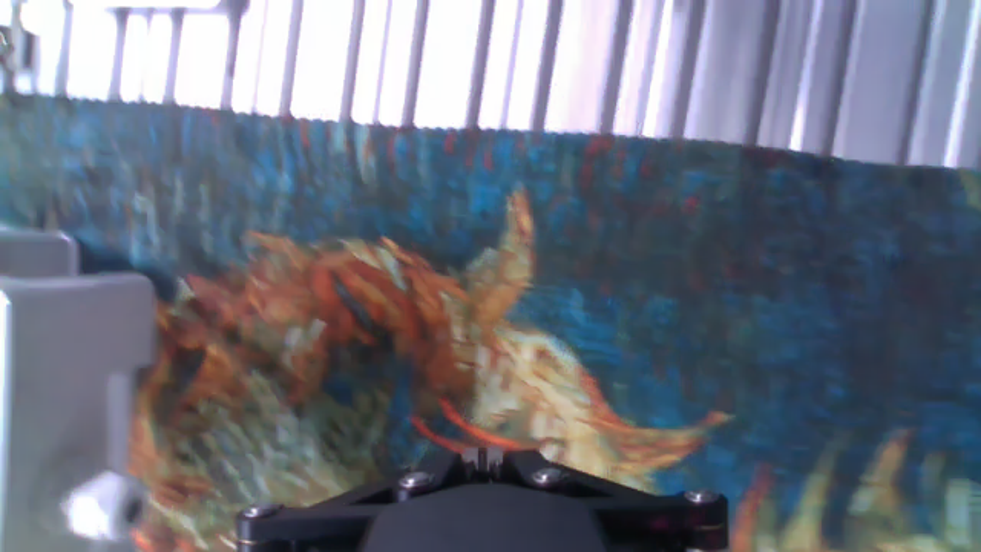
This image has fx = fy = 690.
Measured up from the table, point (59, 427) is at 15.7 cm.
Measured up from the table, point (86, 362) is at 14.3 cm.
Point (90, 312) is 14.2 cm above the table.
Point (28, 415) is 17.2 cm above the table.
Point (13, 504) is 17.6 cm above the table.
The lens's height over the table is 40.9 cm.
